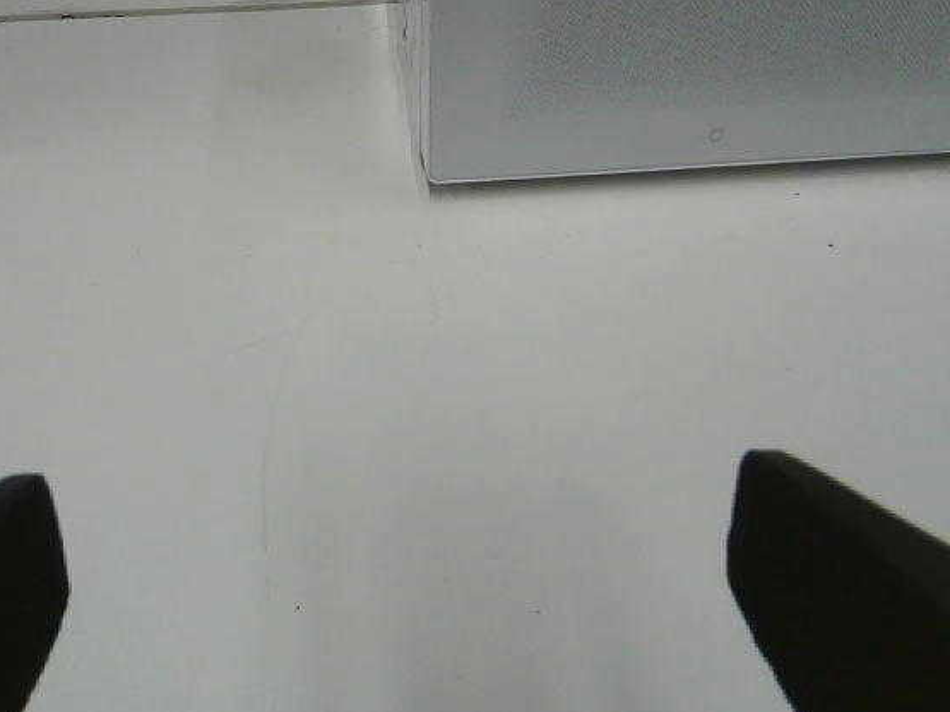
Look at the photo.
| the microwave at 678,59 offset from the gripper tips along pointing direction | 401mm |
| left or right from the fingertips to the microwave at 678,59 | right |
